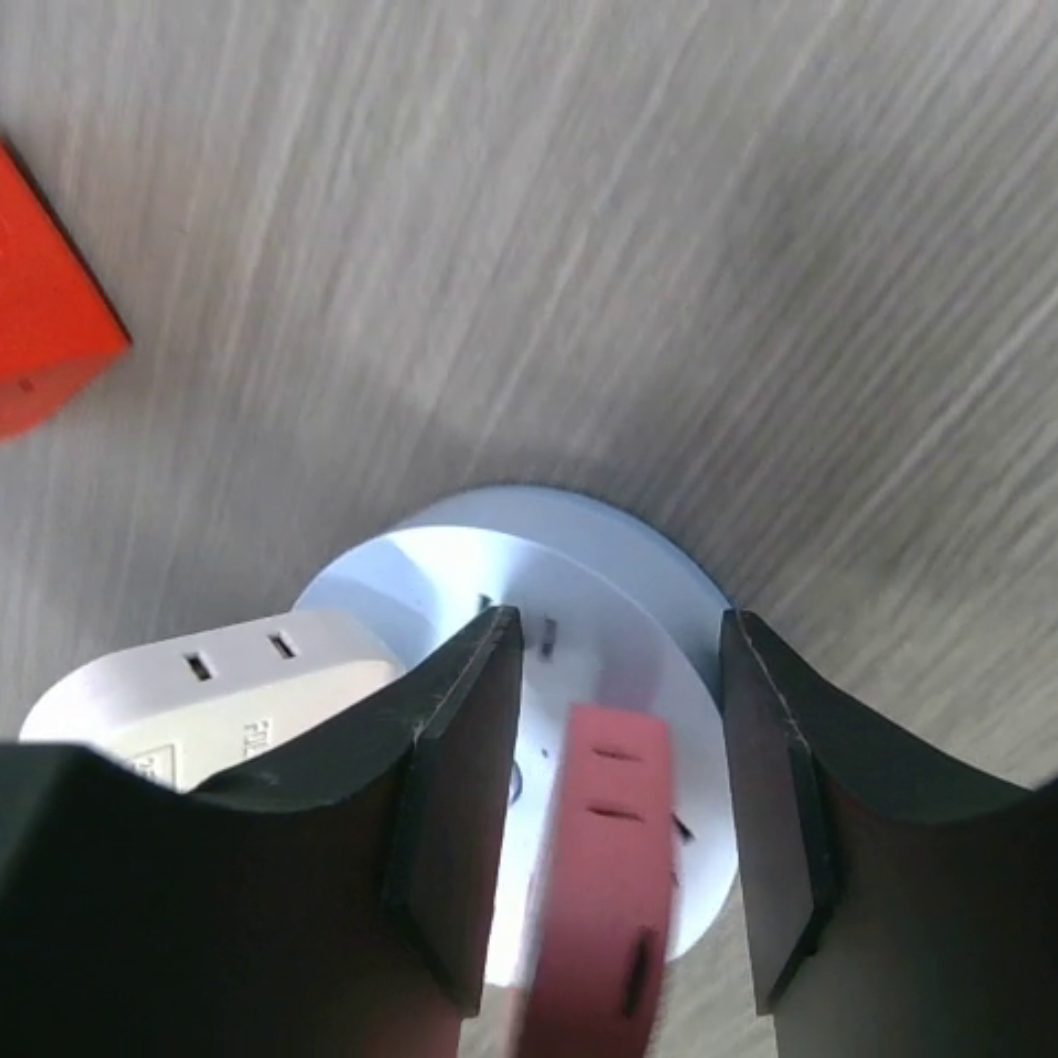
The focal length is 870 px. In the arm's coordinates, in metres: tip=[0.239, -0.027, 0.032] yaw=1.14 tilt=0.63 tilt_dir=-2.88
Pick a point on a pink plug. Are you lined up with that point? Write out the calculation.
Pink plug: pixel (600, 880)
Spot straight below the gripper: (621, 630)
Gap right in the image ≈ 0.017 m (as if seen from straight overhead; perspective puts the point's pixel left of the landing spot)
Gap up in the image ≈ -0.013 m
Image right, in the arm's axes = (cos(yaw), sin(yaw)) = (cos(1.14), sin(1.14)) = (0.418, 0.909)
Image up, in the arm's axes = (-sin(yaw), cos(yaw)) = (-0.909, 0.418)
Move = gap right × image right + gap up × image up = 0.017 × (0.418, 0.909) + (-0.013) × (-0.909, 0.418) = (0.019, 0.010) m
New position = tip + move = (0.239, -0.027) + (0.019, 0.010) = (0.258, -0.017) m
Length of the move = √(0.019² + 0.010²) = 0.021 m
Lined up (within 0.02 m)? 0.021 ≥ 0.02, so no
